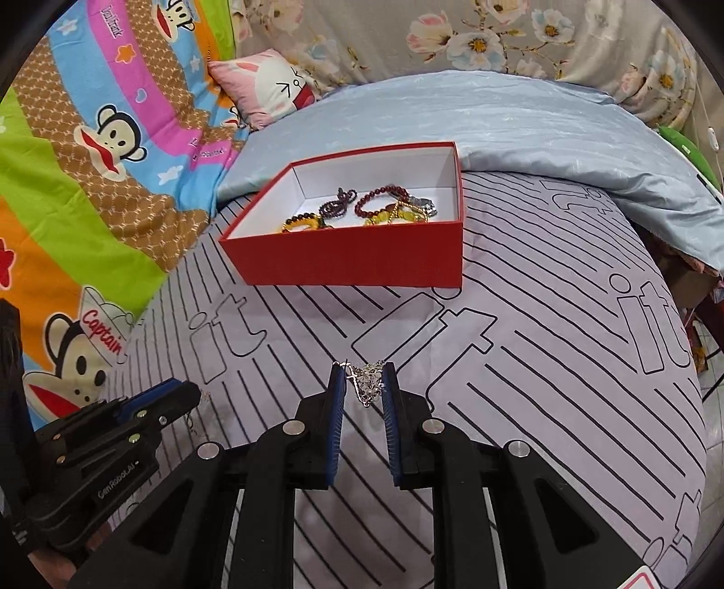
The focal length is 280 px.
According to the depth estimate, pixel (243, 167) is 19.8 inches from the camera.
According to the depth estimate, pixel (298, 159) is 17.1 inches from the camera.
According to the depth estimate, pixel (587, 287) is 7.4 inches from the camera.
